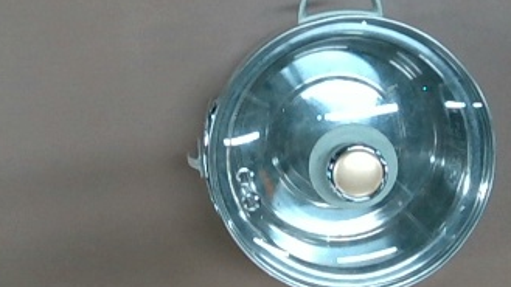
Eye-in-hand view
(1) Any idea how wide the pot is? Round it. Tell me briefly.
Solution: Looks like 24 cm.
